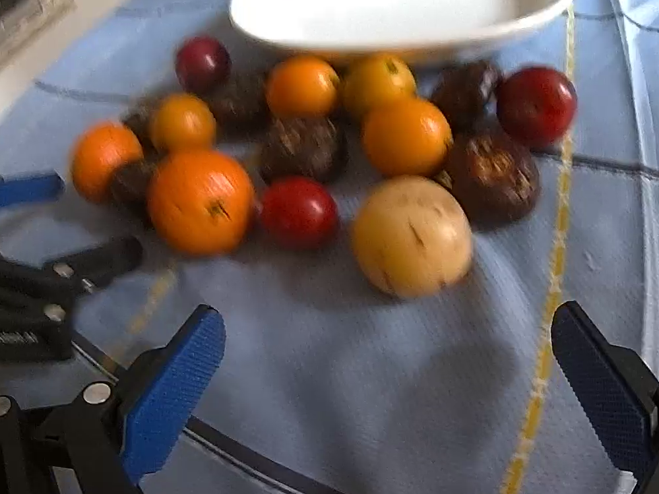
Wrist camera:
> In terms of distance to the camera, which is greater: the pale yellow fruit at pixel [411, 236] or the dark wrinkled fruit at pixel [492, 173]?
the dark wrinkled fruit
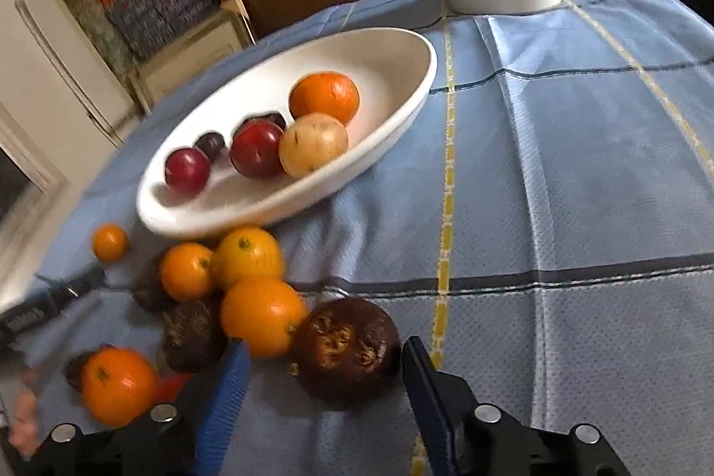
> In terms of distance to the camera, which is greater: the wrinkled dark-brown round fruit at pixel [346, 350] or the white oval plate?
the white oval plate
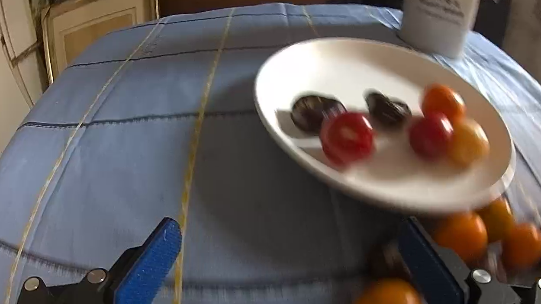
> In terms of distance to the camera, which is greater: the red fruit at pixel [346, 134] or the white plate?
the white plate
